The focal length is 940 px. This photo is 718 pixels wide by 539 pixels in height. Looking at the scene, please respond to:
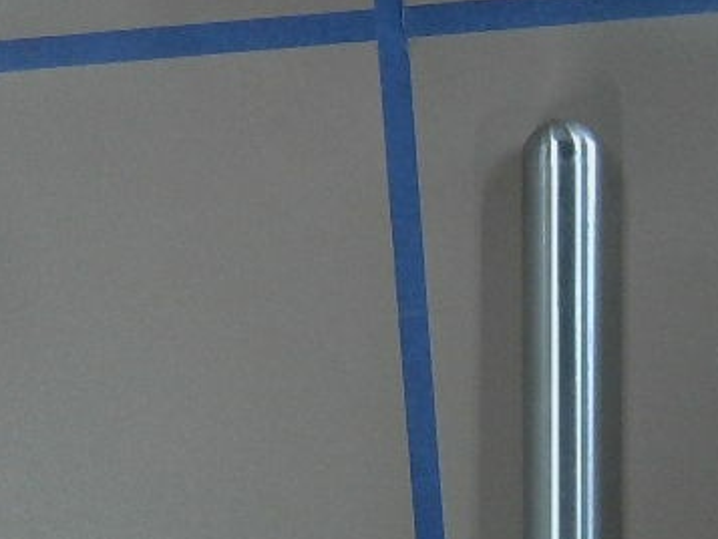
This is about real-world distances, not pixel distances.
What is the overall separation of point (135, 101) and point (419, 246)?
0.338 feet

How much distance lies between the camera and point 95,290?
308mm

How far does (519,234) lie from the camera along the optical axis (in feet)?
1.013

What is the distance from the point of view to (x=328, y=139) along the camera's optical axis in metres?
0.306

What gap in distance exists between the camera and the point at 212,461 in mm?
313

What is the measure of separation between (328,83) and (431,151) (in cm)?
4.0

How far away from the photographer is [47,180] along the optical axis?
12.02 inches

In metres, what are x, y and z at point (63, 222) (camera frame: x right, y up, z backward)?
(-0.097, 0.015, -0.306)

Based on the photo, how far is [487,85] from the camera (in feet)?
1.001

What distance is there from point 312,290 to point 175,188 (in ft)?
0.183

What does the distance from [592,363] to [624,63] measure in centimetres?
9.7

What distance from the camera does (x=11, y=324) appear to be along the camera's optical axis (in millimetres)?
309

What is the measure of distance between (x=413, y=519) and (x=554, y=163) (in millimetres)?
127

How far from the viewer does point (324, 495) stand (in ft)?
1.031

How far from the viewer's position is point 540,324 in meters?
0.297

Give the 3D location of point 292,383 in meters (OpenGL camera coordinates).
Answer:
(-0.022, -0.038, -0.311)

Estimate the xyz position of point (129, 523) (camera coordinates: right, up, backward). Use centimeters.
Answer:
(-7.8, -8.7, -31.4)

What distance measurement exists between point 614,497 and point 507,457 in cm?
3.9
